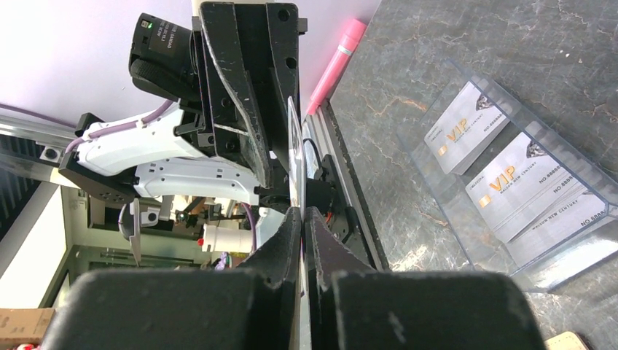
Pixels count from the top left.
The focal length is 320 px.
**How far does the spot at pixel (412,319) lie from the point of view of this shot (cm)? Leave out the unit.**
3.0

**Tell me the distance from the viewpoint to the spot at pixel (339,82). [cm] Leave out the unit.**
68.4

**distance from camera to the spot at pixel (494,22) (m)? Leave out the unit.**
0.338

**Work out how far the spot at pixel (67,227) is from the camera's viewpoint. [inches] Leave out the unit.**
165.0

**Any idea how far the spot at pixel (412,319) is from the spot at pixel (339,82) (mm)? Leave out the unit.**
692

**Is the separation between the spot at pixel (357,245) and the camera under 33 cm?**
No.

